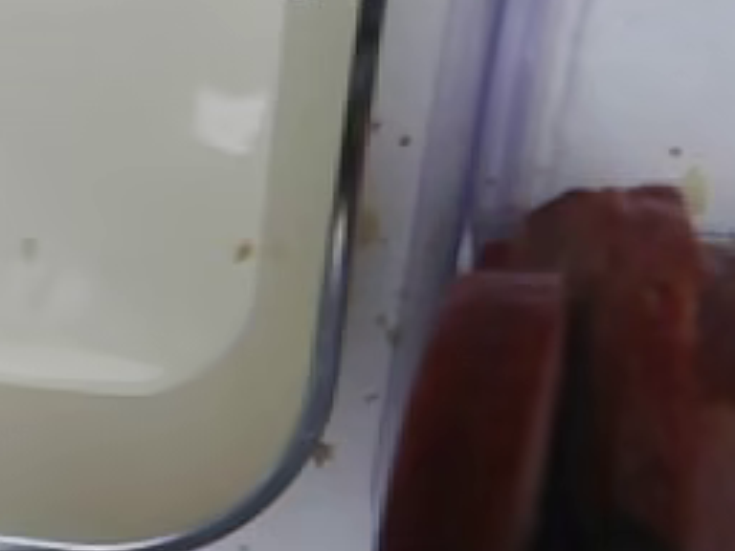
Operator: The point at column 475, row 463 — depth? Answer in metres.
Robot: 0.110 m
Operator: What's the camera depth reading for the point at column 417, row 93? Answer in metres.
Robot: 0.174 m
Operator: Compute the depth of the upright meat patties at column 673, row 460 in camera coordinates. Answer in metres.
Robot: 0.128 m
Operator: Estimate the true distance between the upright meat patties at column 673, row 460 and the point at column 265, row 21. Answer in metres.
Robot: 0.073 m
